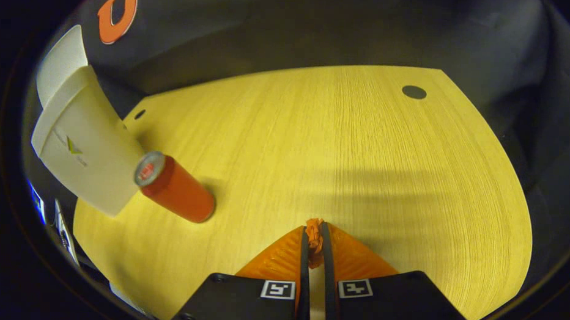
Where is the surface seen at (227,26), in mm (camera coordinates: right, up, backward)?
(-157, 357, -355)

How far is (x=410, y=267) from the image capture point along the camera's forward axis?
6.23 inches

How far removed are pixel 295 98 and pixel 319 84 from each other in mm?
75

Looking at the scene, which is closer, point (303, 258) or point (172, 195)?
point (303, 258)

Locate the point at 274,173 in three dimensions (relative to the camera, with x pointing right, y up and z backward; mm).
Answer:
(-15, -22, -285)

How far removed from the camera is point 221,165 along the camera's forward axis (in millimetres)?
315

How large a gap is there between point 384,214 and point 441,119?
9.66 inches

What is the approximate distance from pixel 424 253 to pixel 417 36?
1.656ft

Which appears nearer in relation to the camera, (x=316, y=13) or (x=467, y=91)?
(x=316, y=13)

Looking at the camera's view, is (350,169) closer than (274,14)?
Yes

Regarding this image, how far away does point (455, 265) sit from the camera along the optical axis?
133 mm

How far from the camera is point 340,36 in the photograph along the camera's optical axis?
35.8 cm

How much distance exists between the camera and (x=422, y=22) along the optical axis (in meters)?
0.252

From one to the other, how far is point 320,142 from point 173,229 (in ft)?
0.932

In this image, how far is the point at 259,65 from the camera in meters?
0.473

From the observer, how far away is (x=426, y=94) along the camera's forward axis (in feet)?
1.062

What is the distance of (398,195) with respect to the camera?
8.64 inches
